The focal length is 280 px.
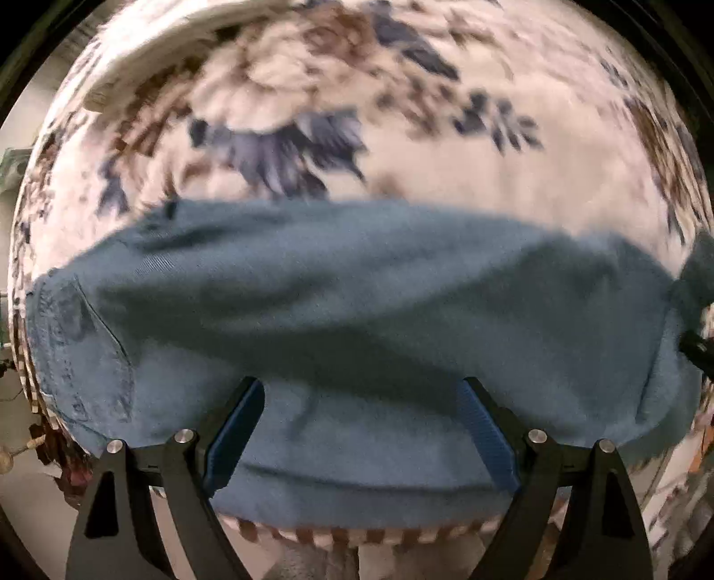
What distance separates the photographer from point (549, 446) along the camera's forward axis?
0.06 m

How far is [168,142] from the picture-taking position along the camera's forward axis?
0.577 feet

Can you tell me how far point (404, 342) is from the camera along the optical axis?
0.483 ft

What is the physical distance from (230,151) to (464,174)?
17.6 centimetres

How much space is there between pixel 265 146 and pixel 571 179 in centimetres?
24.5

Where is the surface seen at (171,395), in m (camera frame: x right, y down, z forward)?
(-0.127, 0.063, 0.145)

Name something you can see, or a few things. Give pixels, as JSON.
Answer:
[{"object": "stitched pocket", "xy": [80, 357]}]

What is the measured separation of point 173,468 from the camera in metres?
0.05

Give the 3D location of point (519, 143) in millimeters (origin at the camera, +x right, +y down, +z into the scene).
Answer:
(125, -123, 159)

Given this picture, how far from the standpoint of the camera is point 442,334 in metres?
0.15

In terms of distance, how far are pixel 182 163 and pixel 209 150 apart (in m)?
0.03

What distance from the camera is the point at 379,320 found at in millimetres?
149

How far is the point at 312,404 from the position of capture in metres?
0.14

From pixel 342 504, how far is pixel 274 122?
0.895ft

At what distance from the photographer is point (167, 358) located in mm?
151
